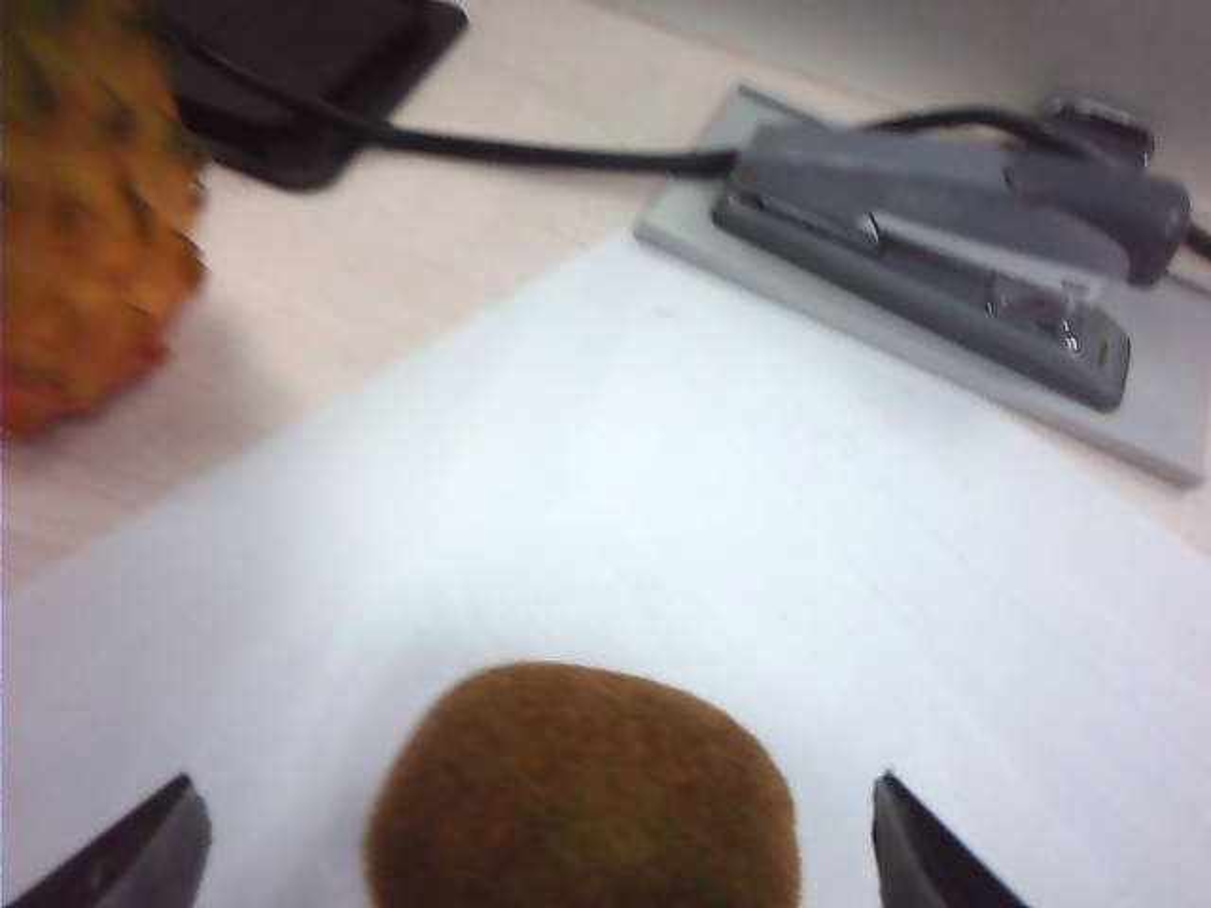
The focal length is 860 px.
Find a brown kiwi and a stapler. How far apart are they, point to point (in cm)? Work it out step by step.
Brown kiwi: pixel (583, 797), depth ~ 12.4 cm
Stapler: pixel (947, 248), depth ~ 25.3 cm
Gap across the image ~ 14.9 cm
Depth gap = 25.3 - 12.4 = 12.9 cm
Distance = sqrt(gap across the image**2 + depth gap**2) = sqrt(14.9**2 + 12.9**2) = 19.7 cm
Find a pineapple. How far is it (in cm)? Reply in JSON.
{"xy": [76, 248], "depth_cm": 15.9}
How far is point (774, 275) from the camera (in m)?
0.27
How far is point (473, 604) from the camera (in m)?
0.20
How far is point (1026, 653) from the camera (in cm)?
21.2
